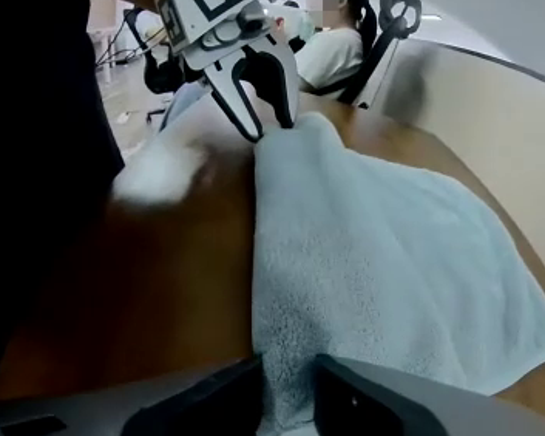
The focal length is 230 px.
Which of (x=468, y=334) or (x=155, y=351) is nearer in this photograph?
(x=155, y=351)

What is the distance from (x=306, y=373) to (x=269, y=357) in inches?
0.77

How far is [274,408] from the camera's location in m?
0.089

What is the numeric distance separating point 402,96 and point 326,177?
86.7 centimetres

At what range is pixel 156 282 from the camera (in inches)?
5.34

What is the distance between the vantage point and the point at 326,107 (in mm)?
498

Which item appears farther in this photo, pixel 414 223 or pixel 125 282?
pixel 414 223

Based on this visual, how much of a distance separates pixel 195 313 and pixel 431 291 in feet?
0.546

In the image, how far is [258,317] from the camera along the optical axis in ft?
0.393

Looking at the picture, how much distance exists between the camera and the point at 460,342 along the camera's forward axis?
124 millimetres

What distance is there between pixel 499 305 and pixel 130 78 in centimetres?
388.4

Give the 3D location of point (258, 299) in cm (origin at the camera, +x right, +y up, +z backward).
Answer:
(-0.8, -4.6, -12.8)

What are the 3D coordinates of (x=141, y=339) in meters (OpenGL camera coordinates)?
(-0.073, -0.064, -0.109)

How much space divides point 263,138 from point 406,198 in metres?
0.172

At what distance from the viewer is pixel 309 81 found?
0.720 meters

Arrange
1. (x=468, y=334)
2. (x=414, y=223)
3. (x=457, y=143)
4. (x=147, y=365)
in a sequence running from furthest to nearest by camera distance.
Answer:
(x=457, y=143) > (x=414, y=223) > (x=468, y=334) > (x=147, y=365)

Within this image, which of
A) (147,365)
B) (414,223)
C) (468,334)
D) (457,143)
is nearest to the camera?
(147,365)

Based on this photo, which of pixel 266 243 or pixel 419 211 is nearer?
pixel 266 243

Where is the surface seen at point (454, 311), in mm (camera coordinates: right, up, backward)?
(138, -68, -138)

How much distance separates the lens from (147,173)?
8.35 inches

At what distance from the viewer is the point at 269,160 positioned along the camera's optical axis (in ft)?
0.683

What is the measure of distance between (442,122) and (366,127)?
0.313 m

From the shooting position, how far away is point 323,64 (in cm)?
69.1
